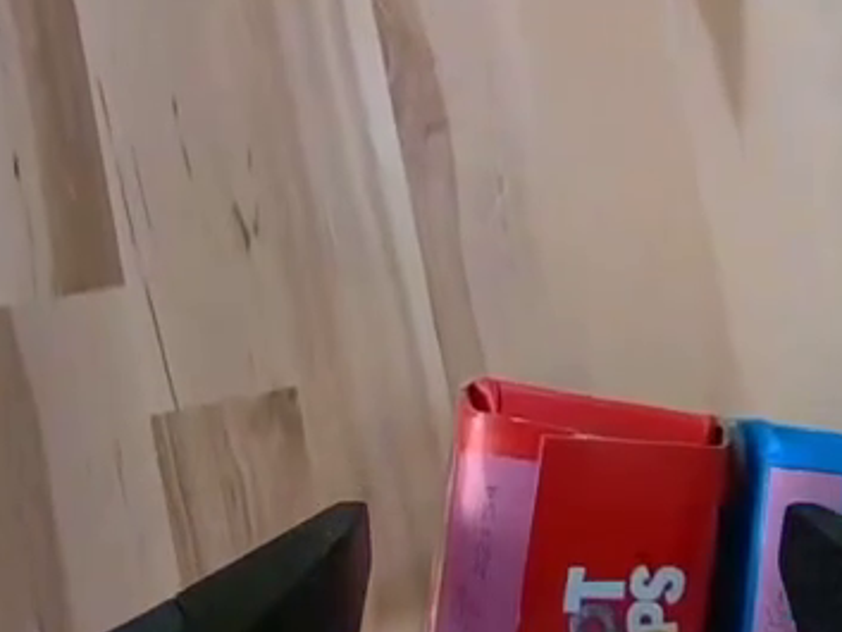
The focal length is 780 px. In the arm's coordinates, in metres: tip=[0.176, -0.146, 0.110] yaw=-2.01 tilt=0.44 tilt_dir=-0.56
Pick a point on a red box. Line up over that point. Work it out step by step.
Red box: at (587, 475)
Going straight down, the gripper lands at: (585, 541)
Gap right in the image ≈ 0.001 m
Gap up in the image ≈ 0.010 m
Image right, in the arm's axes = (cos(yaw), sin(yaw)) = (cos(-2.01), sin(-2.01)) = (-0.425, -0.905)
Image up, in the arm's axes = (-sin(yaw), cos(yaw)) = (0.905, -0.425)
Move = gap right × image right + gap up × image up = 0.001 × (-0.425, -0.905) + 0.010 × (0.905, -0.425) = (0.009, -0.005) m
Goal = tip + move = (0.176, -0.146) + (0.009, -0.005) = (0.185, -0.151) m
Length of the move = √(0.009² + (-0.005)²) = 0.010 m
Lined up before moving (within 0.02 m)? 0.010 < 0.02, so yes
